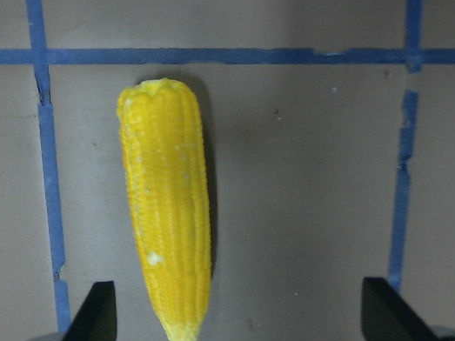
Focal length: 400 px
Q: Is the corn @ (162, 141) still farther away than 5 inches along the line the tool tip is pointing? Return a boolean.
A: false
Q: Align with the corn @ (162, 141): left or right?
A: left
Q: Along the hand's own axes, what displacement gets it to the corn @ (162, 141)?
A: left: 1.4 inches, up: 2.0 inches and forward: 2.9 inches
